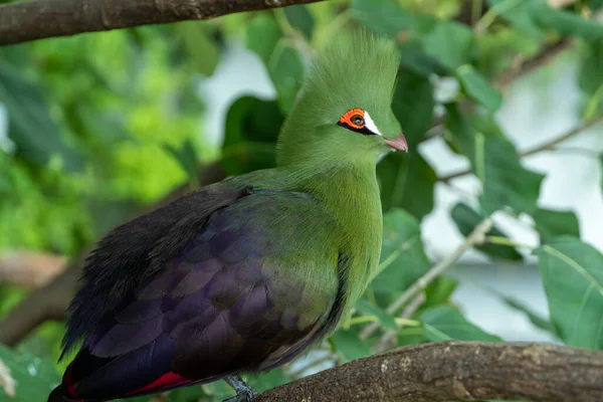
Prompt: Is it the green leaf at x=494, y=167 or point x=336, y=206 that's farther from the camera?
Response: green leaf at x=494, y=167

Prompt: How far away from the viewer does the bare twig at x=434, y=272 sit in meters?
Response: 0.776

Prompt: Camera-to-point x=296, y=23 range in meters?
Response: 0.899

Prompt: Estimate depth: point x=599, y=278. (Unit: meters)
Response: 0.709

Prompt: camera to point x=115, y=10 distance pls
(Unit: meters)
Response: 0.627

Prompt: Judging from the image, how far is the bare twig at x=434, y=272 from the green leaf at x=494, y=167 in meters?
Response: 0.086

